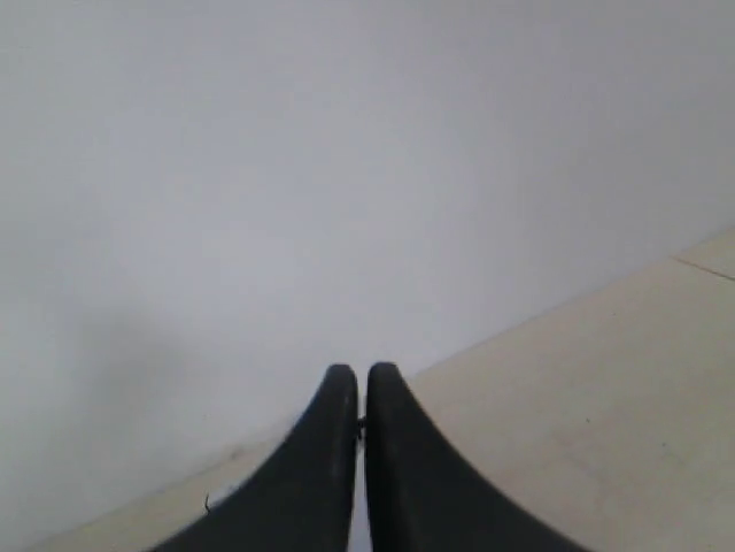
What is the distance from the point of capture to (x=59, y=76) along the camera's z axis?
60.7cm

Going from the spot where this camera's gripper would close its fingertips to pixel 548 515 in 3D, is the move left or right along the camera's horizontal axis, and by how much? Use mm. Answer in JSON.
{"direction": "right", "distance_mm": 139}

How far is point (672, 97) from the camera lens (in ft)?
2.153

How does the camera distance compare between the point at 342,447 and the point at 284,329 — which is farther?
the point at 284,329

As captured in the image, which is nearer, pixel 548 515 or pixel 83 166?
pixel 548 515

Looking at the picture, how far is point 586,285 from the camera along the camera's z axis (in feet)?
2.313

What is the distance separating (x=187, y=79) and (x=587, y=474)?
53.7cm

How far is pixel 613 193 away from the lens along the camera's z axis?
0.678 meters

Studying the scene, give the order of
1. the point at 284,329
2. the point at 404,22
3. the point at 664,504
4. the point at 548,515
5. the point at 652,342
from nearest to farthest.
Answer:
the point at 664,504 < the point at 548,515 < the point at 652,342 < the point at 404,22 < the point at 284,329

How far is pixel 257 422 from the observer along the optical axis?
2.366 ft

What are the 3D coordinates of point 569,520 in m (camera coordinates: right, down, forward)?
(0.150, 0.199, 0.415)

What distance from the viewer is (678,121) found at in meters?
0.663

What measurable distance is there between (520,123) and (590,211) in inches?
5.42

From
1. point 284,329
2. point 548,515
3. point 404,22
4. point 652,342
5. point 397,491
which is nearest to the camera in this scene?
point 397,491

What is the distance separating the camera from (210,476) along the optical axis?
0.710 m

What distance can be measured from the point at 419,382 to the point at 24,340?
472 mm

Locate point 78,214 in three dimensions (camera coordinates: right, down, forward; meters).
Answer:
(-0.318, -0.034, 0.643)

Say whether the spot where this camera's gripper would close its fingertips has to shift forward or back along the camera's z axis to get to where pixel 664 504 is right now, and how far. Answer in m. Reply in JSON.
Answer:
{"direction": "forward", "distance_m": 0.273}

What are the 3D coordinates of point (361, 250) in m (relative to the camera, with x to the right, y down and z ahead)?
(-0.001, 0.007, 0.674)

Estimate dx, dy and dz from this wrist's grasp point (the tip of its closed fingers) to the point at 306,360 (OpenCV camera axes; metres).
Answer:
(-0.069, 0.110, 0.584)

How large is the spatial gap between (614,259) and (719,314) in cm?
14.9

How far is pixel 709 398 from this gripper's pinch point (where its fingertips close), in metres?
0.456

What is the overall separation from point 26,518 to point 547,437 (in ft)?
2.168

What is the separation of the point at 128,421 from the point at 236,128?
38.6 centimetres

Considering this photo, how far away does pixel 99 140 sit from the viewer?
62.5 cm

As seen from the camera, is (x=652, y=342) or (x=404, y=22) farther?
(x=404, y=22)

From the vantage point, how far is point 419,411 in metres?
0.097
